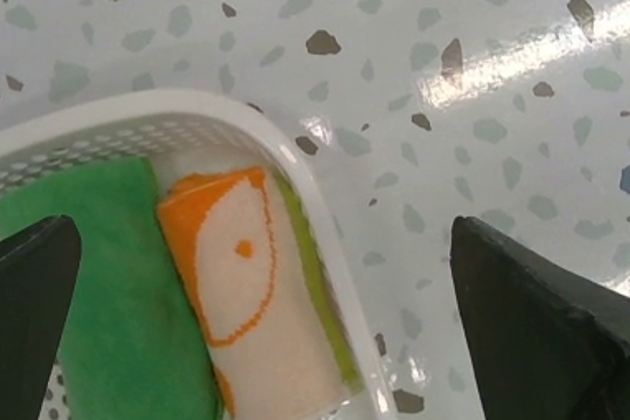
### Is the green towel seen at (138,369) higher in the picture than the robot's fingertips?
No.

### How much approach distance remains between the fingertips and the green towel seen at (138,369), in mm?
35 millimeters more.

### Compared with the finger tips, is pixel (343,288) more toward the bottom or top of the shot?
Pixel (343,288) is nearer the bottom of the shot than the finger tips.

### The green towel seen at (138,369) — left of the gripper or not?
Yes.

